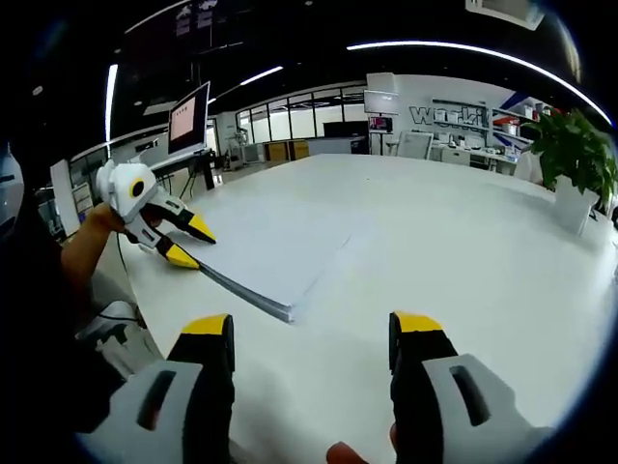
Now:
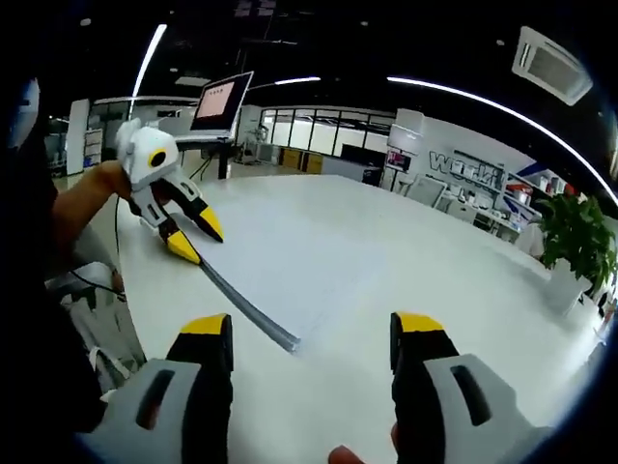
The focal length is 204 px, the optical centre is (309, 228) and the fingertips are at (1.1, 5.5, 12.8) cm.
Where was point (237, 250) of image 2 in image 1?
[230, 248]
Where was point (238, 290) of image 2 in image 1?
[233, 280]
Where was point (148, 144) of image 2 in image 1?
[125, 179]
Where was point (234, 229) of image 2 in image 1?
[225, 230]
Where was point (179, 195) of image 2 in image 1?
[166, 213]
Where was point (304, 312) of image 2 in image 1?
[295, 283]
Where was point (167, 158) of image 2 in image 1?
[146, 184]
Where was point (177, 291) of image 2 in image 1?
[182, 298]
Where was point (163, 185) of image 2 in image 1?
[150, 208]
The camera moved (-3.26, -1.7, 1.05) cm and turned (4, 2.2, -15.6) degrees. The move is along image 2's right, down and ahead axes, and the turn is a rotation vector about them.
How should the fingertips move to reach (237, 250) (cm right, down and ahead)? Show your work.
In image 1: (230, 248)
Lens distortion: too large to triangulate
Depth by eye ≈ 24.6 cm
Right of the camera ≈ -9.2 cm
Down from the camera ≈ 2.7 cm
Offset = (right, down, depth) - fingertips = (-9.2, 2.7, 24.6) - (1.1, 5.5, 12.8) = (-10.3, -2.8, 11.8) cm
Would closing now pinch that exact spot? no
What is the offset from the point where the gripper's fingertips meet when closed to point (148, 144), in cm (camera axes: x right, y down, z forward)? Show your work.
In image 1: (125, 179)
Lens distortion: too large to triangulate
Depth by eye ≈ 16.0 cm
Right of the camera ≈ -18.2 cm
Down from the camera ≈ -9.5 cm
Offset = (right, down, depth) - fingertips = (-18.2, -9.5, 16.0) - (1.1, 5.5, 12.8) = (-19.3, -15.0, 3.2) cm
Would closing now pinch that exact spot? no
